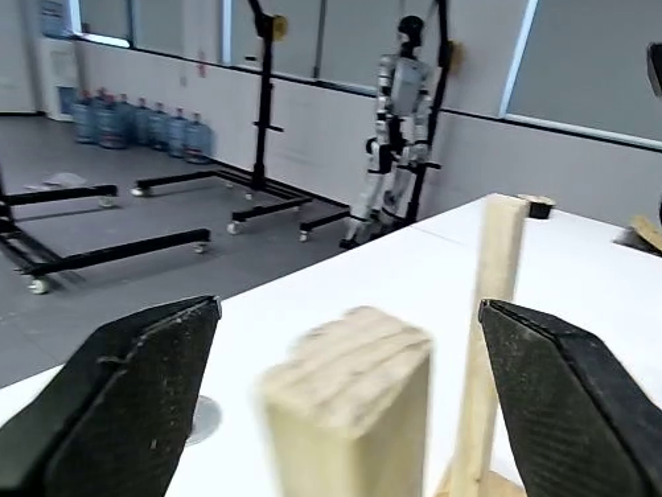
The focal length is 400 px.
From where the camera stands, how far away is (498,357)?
88mm

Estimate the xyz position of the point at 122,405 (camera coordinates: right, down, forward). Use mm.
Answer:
(-32, 24, 63)

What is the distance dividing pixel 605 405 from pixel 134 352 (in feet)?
0.24

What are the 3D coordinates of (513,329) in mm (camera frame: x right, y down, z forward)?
(38, 17, 80)

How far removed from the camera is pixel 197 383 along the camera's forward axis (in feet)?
0.30

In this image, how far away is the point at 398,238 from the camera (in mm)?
822

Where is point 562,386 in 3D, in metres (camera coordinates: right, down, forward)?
(0.037, 0.022, 0.061)

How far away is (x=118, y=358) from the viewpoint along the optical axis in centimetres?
6.5

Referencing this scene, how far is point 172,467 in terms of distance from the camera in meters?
0.08

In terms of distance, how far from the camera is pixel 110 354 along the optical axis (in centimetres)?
6.6

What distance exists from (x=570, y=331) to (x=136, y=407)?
76mm

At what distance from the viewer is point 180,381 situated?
8.3 cm

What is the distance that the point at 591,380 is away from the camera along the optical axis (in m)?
0.06

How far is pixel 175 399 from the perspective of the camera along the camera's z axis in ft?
0.27
